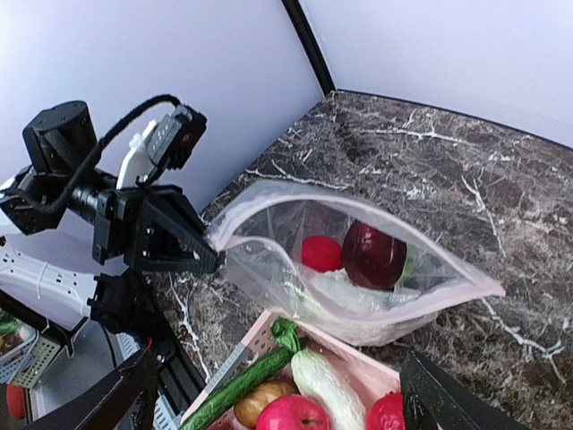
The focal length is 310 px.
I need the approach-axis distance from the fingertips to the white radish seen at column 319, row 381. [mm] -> 139 millimeters.
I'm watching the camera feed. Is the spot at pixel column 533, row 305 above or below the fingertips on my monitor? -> In the picture, the spot at pixel column 533, row 305 is above the fingertips.
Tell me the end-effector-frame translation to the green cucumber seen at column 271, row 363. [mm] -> Go 9 millimeters to the left, 232 millimeters down and 178 millimeters forward.
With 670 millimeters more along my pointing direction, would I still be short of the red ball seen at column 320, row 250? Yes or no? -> no
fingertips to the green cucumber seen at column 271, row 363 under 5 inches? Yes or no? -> no
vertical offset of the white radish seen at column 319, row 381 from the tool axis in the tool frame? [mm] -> The up/down move of the end effector in its own frame that lines it up with the white radish seen at column 319, row 381 is 217 millimeters down.
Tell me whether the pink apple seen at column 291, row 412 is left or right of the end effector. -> Looks like right.
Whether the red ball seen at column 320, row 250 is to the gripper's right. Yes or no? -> yes
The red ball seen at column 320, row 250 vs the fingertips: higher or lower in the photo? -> The red ball seen at column 320, row 250 is higher in the photo.
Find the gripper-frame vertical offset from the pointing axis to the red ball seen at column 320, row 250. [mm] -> In the end effector's frame, the vertical correction needed to align with the red ball seen at column 320, row 250 is 131 millimeters down.
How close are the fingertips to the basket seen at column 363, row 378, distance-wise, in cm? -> Distance is 30.5 centimeters.
